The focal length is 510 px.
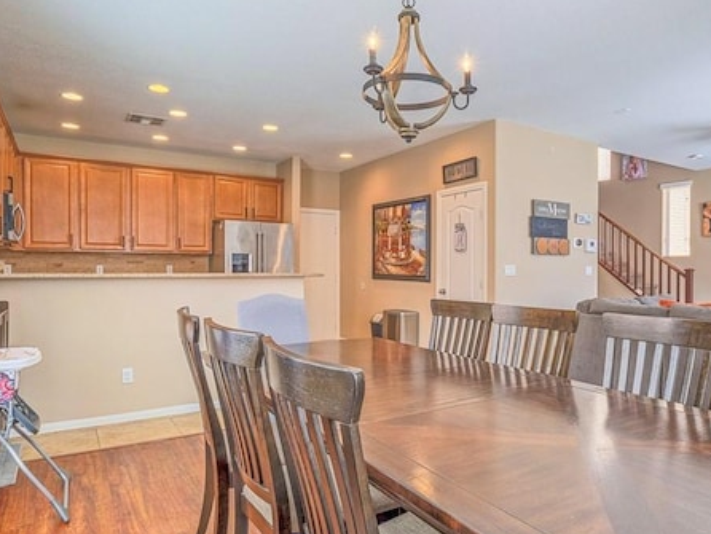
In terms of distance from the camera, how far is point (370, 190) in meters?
6.81

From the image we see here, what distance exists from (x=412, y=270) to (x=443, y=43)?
3146mm

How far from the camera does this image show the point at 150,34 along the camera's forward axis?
325cm

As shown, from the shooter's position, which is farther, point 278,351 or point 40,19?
point 40,19

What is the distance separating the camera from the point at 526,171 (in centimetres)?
500

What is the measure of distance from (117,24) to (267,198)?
3617 millimetres

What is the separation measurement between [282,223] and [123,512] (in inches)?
168

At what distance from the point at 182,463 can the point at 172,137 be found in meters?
3.83

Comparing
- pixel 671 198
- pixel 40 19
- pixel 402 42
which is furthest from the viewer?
pixel 671 198

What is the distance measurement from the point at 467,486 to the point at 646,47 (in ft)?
10.7

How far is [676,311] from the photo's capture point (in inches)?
134

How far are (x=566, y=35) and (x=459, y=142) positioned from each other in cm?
227

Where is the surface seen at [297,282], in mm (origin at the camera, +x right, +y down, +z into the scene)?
(-534, 153, 4925)

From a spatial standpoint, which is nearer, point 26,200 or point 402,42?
point 402,42

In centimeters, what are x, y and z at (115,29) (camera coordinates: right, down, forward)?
(-141, -141, 321)

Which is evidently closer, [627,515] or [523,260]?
[627,515]

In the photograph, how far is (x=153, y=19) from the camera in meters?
3.06

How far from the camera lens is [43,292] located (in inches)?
155

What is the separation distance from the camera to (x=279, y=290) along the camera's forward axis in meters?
4.81

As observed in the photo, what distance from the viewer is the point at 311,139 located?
18.8 feet

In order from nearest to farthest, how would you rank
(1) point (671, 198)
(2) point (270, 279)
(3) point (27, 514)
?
(3) point (27, 514) < (2) point (270, 279) < (1) point (671, 198)

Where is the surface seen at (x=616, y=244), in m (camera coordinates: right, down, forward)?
(4.12, -0.35, 7.69)

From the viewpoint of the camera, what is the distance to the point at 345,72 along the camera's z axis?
376 cm
